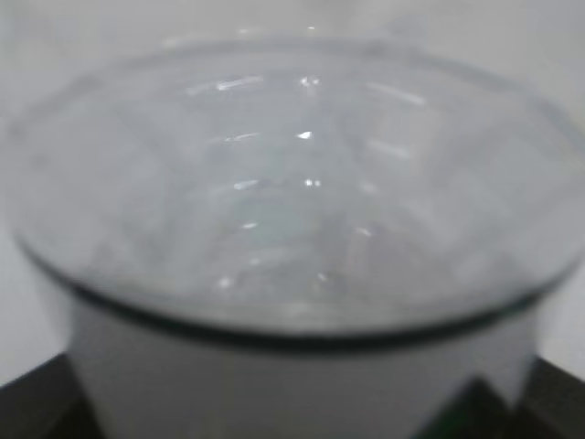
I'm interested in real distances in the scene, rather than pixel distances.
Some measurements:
The spot at pixel (26, 290) to the spot at pixel (6, 349), how far?
Answer:
3.3 centimeters.
How far away from the viewer does the spot at pixel (13, 372) sit?
Answer:
16.9 centimeters.
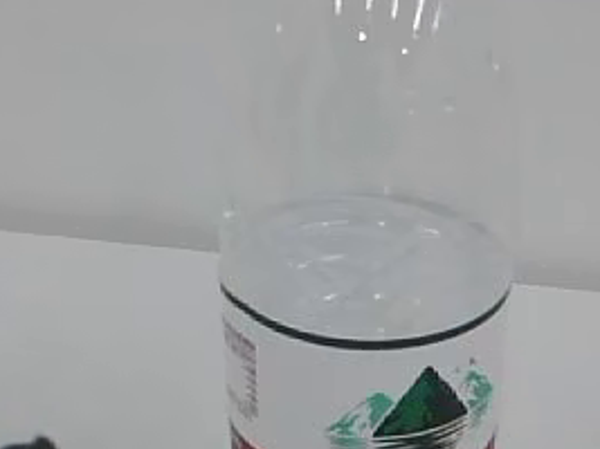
The spot at pixel (353, 315) to the spot at pixel (46, 391), how far?
Answer:
23.3 centimeters.
How far away from the viewer does the spot at pixel (353, 315) sit?
Answer:
21.6 centimeters.
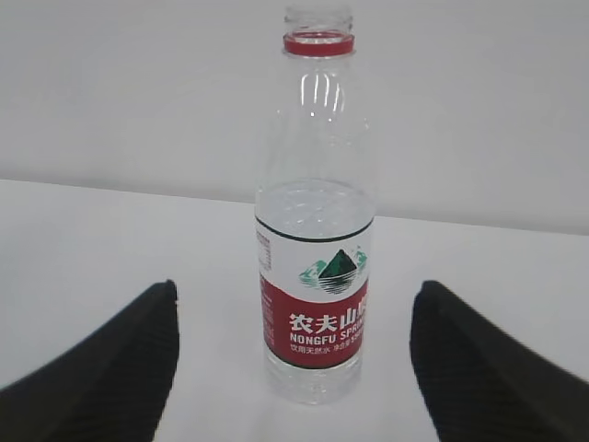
The spot at pixel (98, 93) to the spot at pixel (475, 408), how far?
Answer:
50.7 centimeters.
How far away from the viewer does the spot at pixel (328, 20) sit?
Answer:
19.3 centimeters.
